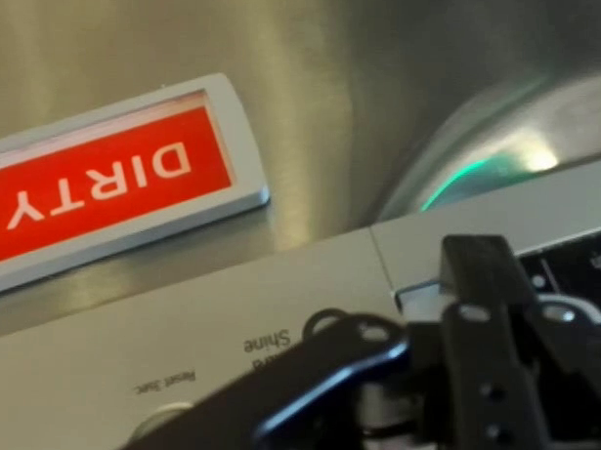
**How much farther from the viewer is pixel (177, 74) than pixel (90, 193)? Roughly is fine.**
about 32 millimeters

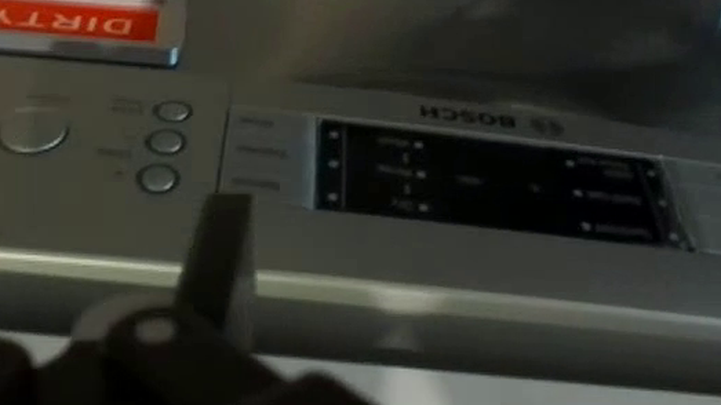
**How much farther from the viewer is the display at (496, 185) than pixel (62, 398)? Roughly is fine.**
about 215 millimeters

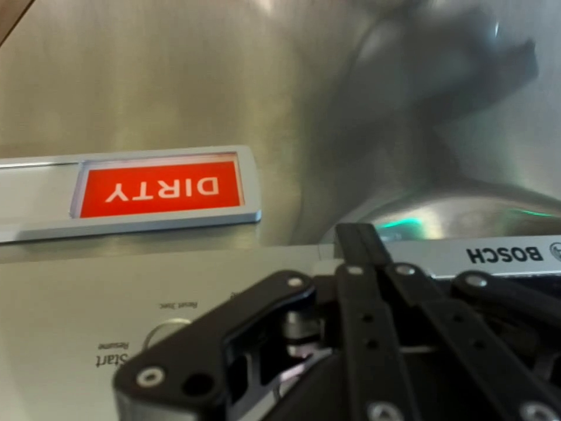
**How much farther from the viewer is pixel (498, 141) than the magnetic DIRTY sign at (161, 189)? Roughly is fine.**
about 64 millimeters

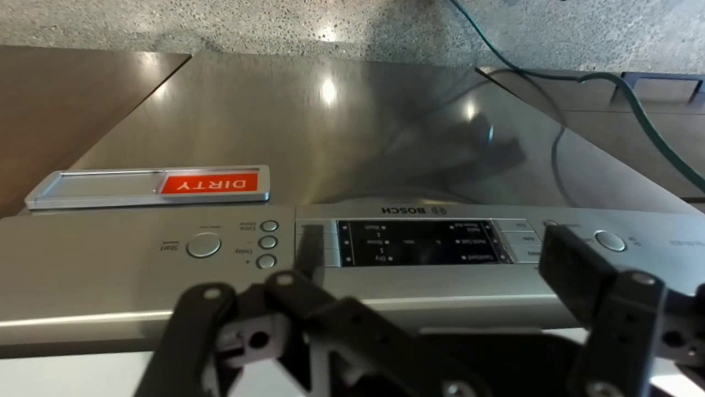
**How much farther from the viewer is pixel (49, 178) than pixel (372, 287)? Roughly is fine.**
about 76 millimeters

